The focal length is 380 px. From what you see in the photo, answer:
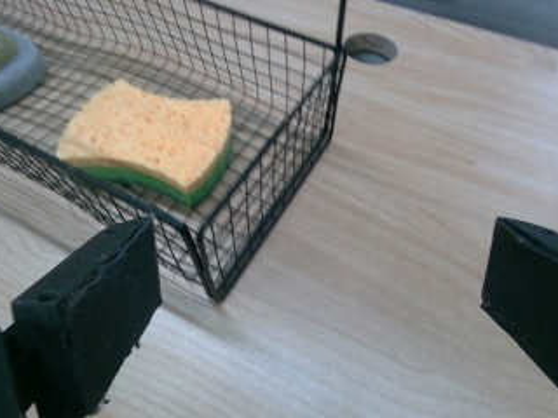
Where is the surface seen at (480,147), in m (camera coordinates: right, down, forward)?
(0.147, -0.045, 0.272)

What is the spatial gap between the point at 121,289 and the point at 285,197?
0.571ft

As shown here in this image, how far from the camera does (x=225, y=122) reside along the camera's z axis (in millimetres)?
243

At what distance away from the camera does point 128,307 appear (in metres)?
0.076

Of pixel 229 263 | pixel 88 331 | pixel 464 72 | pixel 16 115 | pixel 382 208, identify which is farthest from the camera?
pixel 464 72

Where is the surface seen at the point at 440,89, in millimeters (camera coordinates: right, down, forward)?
(133, -98, 307)

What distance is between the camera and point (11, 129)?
0.274m

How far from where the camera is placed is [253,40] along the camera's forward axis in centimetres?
34.1

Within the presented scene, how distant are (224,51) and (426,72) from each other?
0.175 meters

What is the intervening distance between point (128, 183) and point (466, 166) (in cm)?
23.0

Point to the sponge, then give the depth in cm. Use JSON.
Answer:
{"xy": [147, 141], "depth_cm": 23.2}

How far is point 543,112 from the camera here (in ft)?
0.965

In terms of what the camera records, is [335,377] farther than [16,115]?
No

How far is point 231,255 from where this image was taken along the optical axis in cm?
22.1

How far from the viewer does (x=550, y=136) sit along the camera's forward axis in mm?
279

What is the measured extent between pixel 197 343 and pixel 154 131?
13.0cm

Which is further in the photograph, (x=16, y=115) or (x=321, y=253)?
(x=16, y=115)

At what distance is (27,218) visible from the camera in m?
0.236
